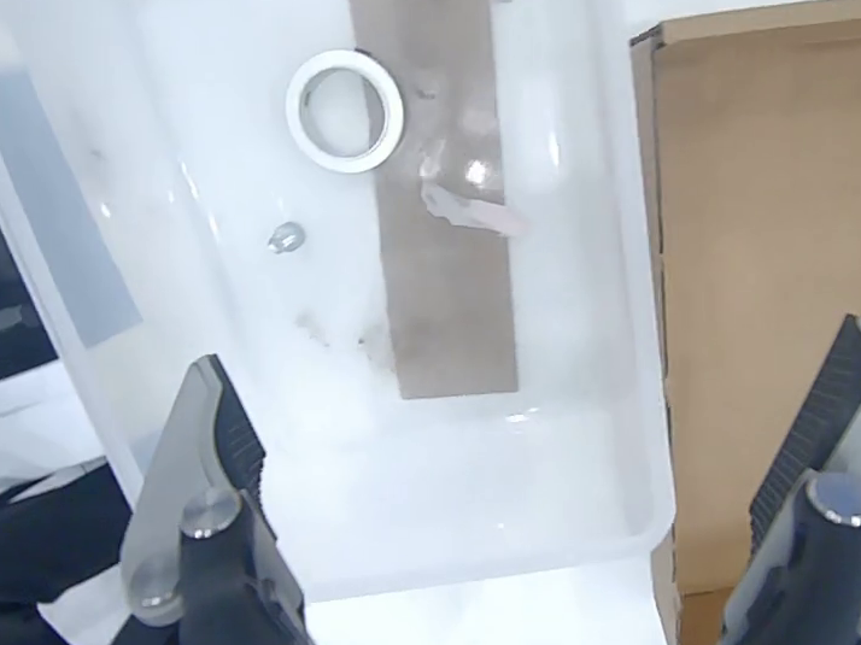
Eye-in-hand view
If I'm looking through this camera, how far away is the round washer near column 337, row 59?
The depth is 23.4 cm.

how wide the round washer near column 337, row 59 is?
I'd estimate 5.0 cm.

